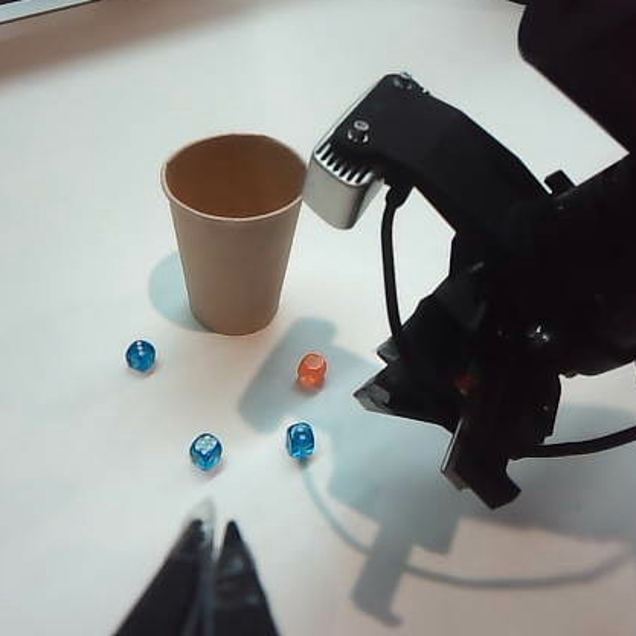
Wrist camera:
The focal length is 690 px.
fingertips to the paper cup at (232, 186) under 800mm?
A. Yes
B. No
A
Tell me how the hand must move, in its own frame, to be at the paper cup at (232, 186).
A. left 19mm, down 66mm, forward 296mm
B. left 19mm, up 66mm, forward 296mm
A
